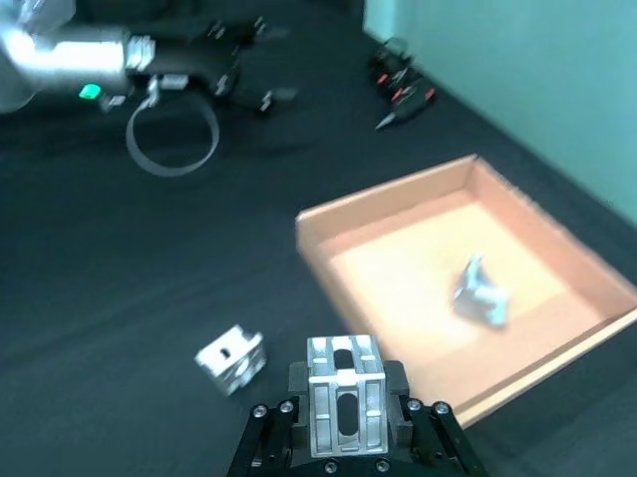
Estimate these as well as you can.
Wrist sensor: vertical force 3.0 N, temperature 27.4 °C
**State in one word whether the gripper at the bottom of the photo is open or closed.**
Closed

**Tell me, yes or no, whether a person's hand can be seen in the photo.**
No, there isn't one.

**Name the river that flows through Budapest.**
The Danube flows through Budapest.

**Tell me the distance from the viewpoint to the held iron at [345, 407]. [cm] Round it. Format: JSON**
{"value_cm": 15}

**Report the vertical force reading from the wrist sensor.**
3.0 N

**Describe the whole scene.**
A black gripper at the bottom holds a silver metal part above a dark surface, with a similar part lying to its left. To the right is a shallow tan box with another metal piece inside. Part of a robot arm is at the upper left, and a small black and red object sits near a pale green wall.

